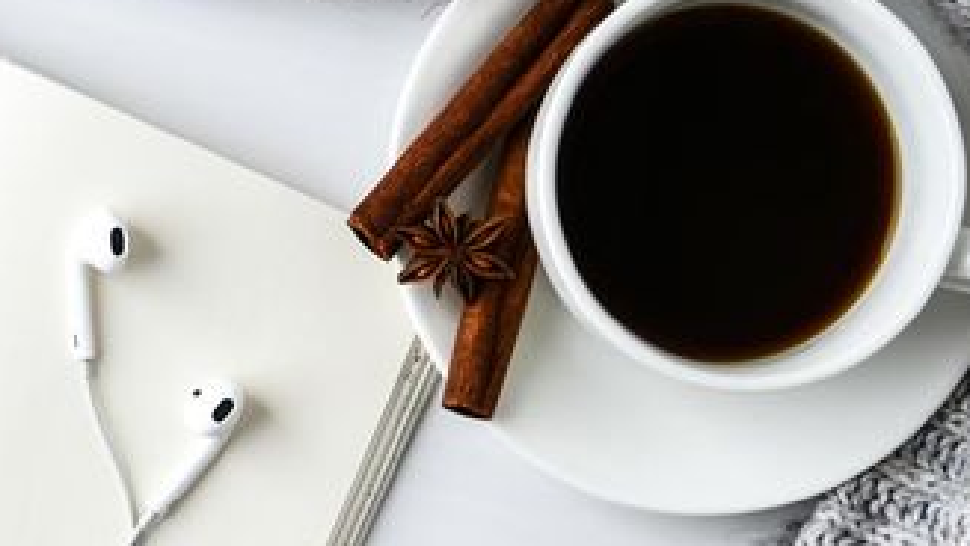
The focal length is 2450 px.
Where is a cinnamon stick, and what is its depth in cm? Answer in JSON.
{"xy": [493, 301], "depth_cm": 55.2}
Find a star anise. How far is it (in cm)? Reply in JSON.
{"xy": [458, 250], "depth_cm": 55.1}
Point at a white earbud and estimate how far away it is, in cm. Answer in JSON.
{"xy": [84, 259], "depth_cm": 58.6}
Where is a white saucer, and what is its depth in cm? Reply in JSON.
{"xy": [671, 416], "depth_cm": 56.5}
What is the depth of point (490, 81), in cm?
54.9
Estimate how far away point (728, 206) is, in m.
0.55
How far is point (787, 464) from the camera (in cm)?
56.3
